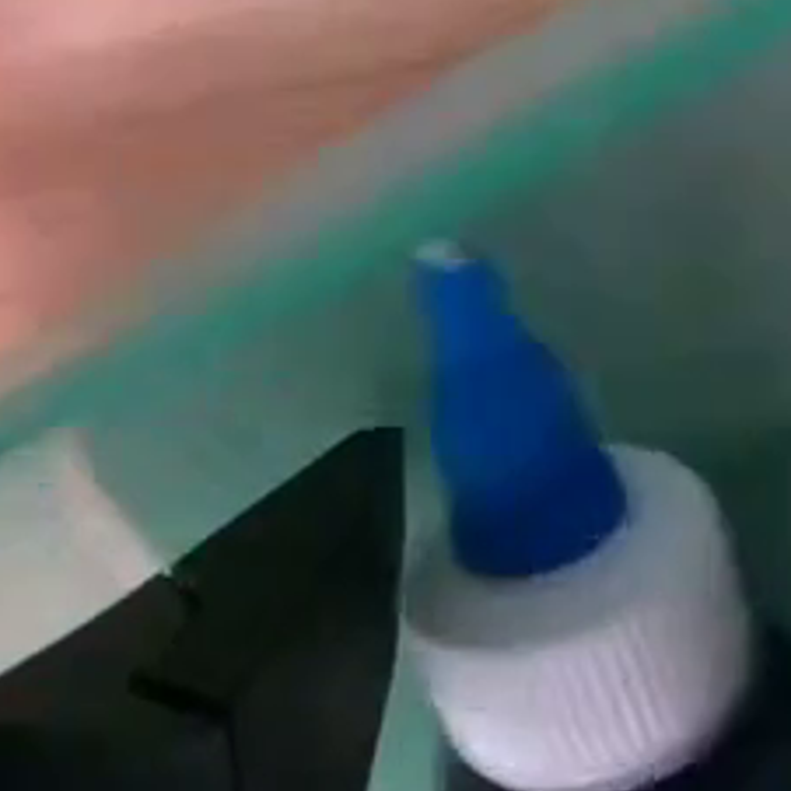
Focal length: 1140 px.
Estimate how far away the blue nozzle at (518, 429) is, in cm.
9.8
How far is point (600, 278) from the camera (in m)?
0.107
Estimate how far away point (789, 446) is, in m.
0.114
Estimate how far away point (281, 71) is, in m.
0.099
